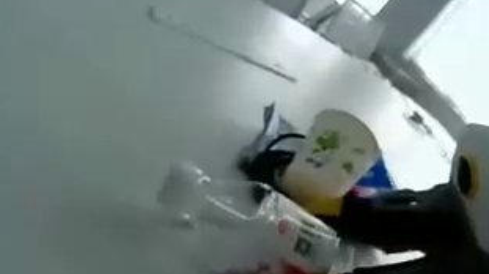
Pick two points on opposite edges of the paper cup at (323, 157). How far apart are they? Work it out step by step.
Actual span ~ 5.8 cm
Edge pixels: (303, 146), (359, 178)
Apparent span = sqrt((359 - 303)**2 + (178 - 146)**2) = 64 px
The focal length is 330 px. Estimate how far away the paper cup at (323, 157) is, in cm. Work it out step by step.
Depth = focal length * actual span / apparent span = 330 * 5.8 / 64 = 29.9 cm
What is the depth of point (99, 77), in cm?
27.4
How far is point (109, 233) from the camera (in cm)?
18.3
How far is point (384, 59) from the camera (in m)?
2.407
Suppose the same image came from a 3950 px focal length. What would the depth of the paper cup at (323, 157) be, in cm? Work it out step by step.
Depth = focal length * actual span / apparent span = 3950 * 5.8 / 64 = 358.0 cm
